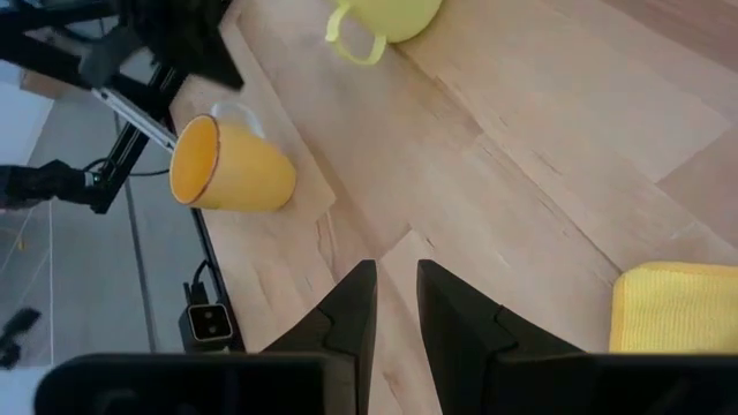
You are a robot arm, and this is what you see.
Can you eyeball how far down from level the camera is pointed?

52 degrees

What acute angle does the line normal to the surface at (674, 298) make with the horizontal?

66 degrees

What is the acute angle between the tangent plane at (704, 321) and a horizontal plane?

19 degrees

